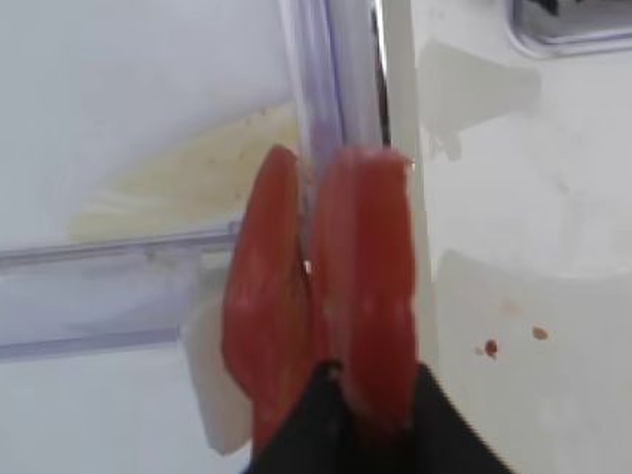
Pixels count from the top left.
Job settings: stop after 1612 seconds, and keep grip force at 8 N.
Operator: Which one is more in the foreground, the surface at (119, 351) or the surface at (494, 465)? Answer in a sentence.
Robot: Comparing the surface at (119, 351) with the surface at (494, 465), the nearer to the camera is the surface at (494, 465).
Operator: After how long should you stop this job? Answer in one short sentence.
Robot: I should stop after 1612 seconds.
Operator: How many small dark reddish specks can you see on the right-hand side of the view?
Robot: Two specks
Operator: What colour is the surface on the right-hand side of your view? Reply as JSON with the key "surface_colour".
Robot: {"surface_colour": "white"}
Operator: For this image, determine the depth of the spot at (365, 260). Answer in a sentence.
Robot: From where the picture was taken, the spot at (365, 260) is about 9.4cm away.
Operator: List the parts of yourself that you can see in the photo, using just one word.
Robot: Fingers
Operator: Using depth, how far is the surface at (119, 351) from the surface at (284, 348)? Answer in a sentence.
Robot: The distance separating the surface at (119, 351) and the surface at (284, 348) is roughly 8.5cm.
